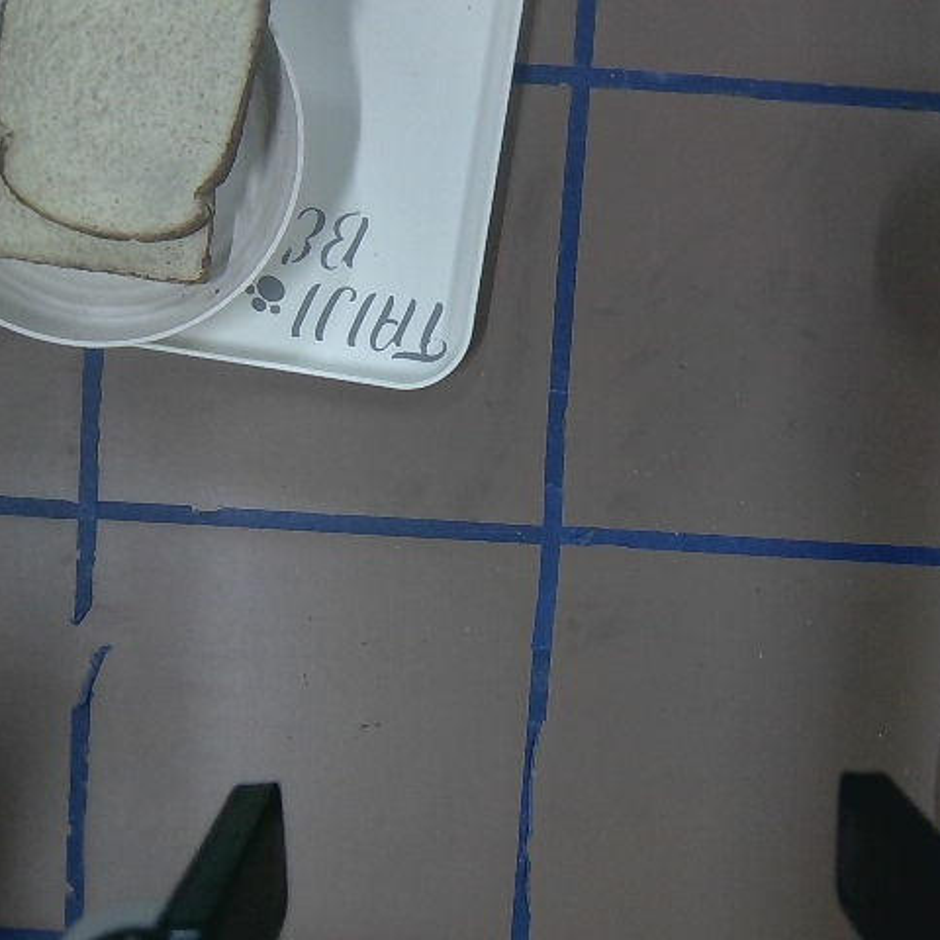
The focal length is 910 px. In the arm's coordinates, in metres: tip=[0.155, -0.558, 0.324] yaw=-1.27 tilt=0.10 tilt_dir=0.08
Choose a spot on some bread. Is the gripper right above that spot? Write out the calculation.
Bread: at (120, 96)
Going straight down, the gripper lands at: (499, 572)
Error right in the image: about -0.171 m
Error up in the image: about 0.231 m
Image right, in the arm's axes = (cos(yaw), sin(yaw)) = (cos(-1.27), sin(-1.27)) = (0.296, -0.955)
Image up, in the arm's axes = (-sin(yaw), cos(yaw)) = (0.955, 0.296)
Move = error right * image right + error up * image up = -0.171 * (0.296, -0.955) + 0.231 * (0.955, 0.296) = (0.170, 0.232) m
Target = tip + move = (0.155, -0.558) + (0.170, 0.232) = (0.325, -0.326) m
Length of the move = sqrt(0.170^2 + 0.232^2) = 0.288 m
Lined up (within 0.02 m)? 0.288 >= 0.02, so no
